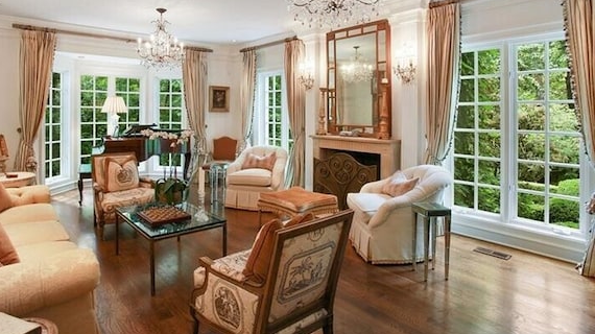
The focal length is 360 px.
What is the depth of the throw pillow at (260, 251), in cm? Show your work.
Endpoints: (275, 219), (254, 282)
Actual span ≈ 33.3 cm
Apparent span = √((275 − 254)² + (282 − 219)²) = 66 px
Depth = focal length × actual span ÷ apparent span = 360 × 33.3 ÷ 66 = 181.6 cm
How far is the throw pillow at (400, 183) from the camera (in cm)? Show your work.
Endpoints: (383, 184), (416, 184)
Actual span ≈ 36.5 cm
Apparent span = 416 − 383 = 33 px
Depth = focal length × actual span ÷ apparent span = 360 × 36.5 ÷ 33 = 398.2 cm
